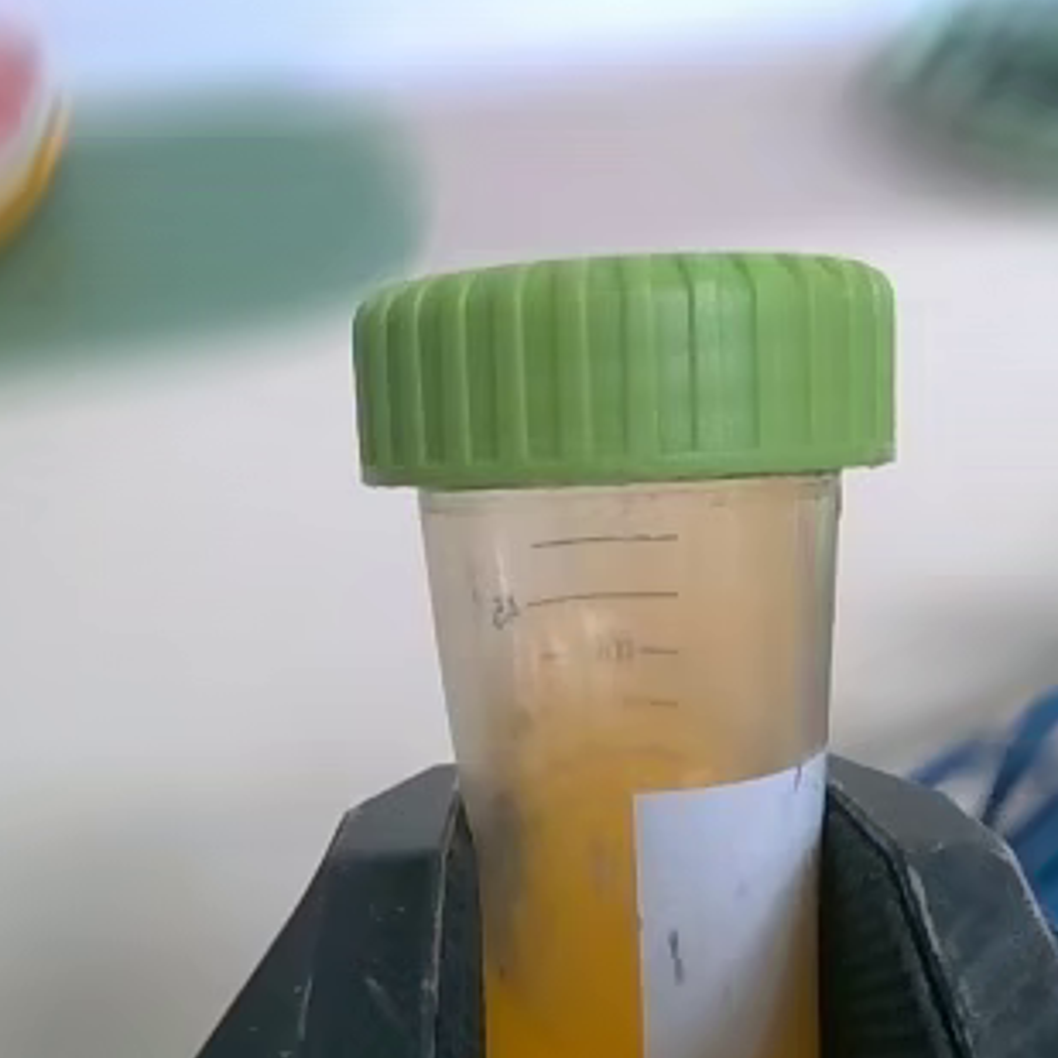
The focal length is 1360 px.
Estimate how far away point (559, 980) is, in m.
0.084
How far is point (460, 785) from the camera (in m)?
0.090
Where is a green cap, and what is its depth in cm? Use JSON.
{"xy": [594, 368], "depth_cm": 7.3}
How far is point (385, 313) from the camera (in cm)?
8.0
